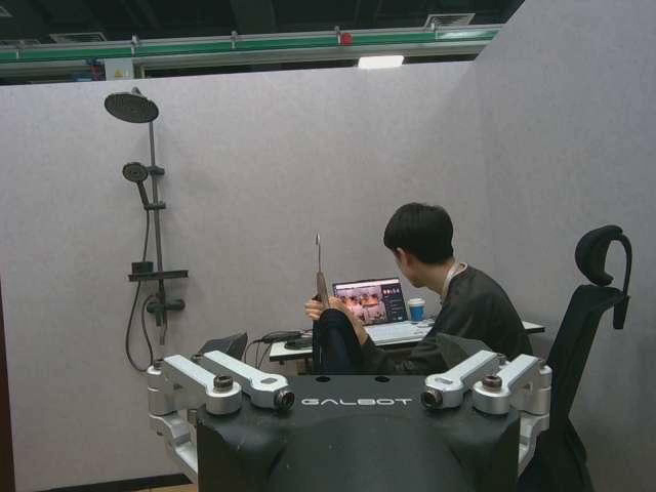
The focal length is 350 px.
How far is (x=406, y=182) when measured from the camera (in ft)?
6.968

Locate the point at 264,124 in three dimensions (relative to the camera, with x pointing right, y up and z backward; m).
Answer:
(-0.354, 0.611, -2.012)

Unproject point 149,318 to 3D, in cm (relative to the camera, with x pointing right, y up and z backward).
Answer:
(-95.0, -45.8, -187.6)

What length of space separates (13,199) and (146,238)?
0.704m

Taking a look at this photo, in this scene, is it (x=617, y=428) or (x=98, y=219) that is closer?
(x=617, y=428)

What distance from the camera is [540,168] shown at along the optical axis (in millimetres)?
1661

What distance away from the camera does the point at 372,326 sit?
173.9 cm

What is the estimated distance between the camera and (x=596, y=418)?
4.699ft

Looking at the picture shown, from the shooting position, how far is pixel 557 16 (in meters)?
1.481

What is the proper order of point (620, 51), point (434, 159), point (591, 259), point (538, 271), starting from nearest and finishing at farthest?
point (591, 259), point (620, 51), point (538, 271), point (434, 159)

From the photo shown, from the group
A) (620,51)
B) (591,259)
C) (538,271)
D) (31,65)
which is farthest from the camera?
(31,65)

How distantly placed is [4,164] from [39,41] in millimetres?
2527

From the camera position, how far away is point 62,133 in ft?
6.116

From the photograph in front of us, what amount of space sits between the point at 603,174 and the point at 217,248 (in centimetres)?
177.5

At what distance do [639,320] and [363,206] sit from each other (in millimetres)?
1307

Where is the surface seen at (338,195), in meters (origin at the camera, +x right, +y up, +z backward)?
(0.065, 0.214, -2.061)

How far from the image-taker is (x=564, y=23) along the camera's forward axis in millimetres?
1446

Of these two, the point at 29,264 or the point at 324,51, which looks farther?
the point at 324,51

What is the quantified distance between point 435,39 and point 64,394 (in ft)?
14.318

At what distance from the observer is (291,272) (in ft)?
6.509

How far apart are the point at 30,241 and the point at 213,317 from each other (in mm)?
1035

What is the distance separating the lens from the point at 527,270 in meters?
1.833

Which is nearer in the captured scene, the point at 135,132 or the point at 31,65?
the point at 135,132
